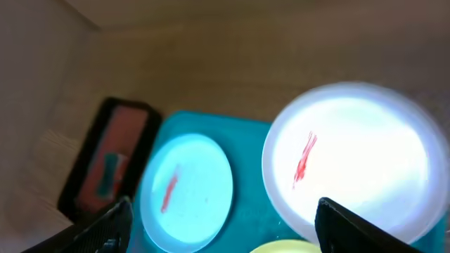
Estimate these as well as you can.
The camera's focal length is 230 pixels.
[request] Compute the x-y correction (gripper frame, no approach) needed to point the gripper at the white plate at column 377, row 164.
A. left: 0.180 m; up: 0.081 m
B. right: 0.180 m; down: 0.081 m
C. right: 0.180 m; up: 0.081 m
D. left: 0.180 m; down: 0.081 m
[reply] B.
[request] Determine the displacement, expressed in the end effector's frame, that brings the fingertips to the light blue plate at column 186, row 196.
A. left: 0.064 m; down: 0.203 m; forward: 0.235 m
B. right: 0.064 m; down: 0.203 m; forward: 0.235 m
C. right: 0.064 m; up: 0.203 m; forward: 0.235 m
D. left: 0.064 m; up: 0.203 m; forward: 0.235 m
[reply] A.
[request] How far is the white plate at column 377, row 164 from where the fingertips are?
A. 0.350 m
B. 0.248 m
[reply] B.
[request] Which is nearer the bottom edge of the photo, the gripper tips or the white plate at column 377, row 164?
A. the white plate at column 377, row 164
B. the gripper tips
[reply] B.
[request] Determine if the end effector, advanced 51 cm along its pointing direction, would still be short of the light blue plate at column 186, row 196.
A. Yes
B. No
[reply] B.
